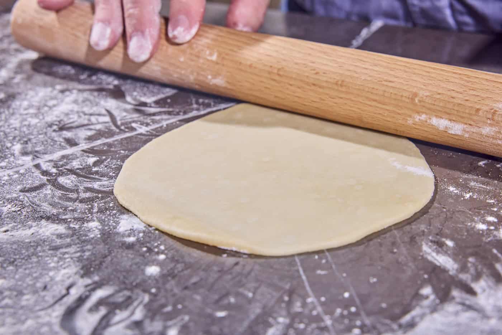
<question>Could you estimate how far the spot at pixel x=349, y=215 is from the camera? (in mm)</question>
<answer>372 millimetres</answer>
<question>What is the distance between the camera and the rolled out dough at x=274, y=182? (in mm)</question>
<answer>394 millimetres</answer>
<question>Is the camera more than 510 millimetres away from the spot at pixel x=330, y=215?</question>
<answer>no</answer>
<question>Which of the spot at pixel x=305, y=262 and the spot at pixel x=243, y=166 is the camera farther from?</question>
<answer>the spot at pixel x=243, y=166</answer>
